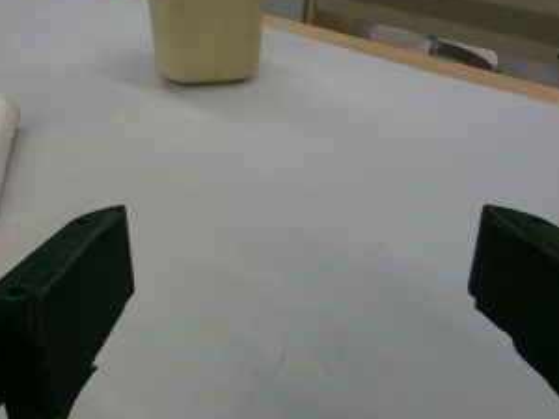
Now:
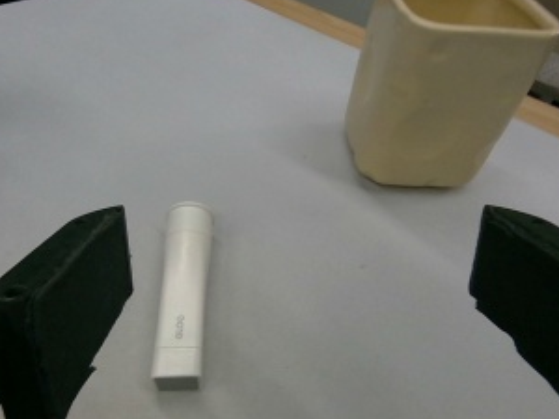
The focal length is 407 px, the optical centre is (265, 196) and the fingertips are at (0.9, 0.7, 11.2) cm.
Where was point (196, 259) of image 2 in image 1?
out of view
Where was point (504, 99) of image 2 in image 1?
out of view
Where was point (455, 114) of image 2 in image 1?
[210, 3]
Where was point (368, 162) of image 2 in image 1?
[164, 64]
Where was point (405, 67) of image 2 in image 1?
out of view
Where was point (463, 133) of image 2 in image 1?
[223, 21]
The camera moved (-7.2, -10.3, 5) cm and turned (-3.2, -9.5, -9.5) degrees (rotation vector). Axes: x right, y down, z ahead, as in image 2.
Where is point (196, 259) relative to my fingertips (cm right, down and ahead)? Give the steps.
In image 1: out of view, so can't triangulate
Estimated depth ≈ 19.4 cm
Right of the camera = (x - centre x) · depth / focal length = (196 - 265) · 19.4 / 407 = -3.3 cm
Down from the camera = (y - centre y) · depth / focal length = (259 - 196) · 19.4 / 407 = 3.0 cm
From the fingertips = (right, down, depth) - fingertips = (-3.3, 3.0, 19.4) - (0.9, 0.7, 11.2) = (-4.2, 2.3, 8.2) cm
Between the fingers? no
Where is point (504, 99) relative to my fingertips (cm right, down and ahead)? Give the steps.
In image 1: out of view, so can't triangulate
Estimated depth ≈ 21.2 cm
Right of the camera = (x - centre x) · depth / focal length = (504 - 265) · 21.2 / 407 = 12.4 cm
Down from the camera = (y - centre y) · depth / focal length = (99 - 196) · 21.2 / 407 = -5.1 cm
From the fingertips = (right, down, depth) - fingertips = (12.4, -5.1, 21.2) - (0.9, 0.7, 11.2) = (11.5, -5.8, 10.0) cm
Between the fingers? no
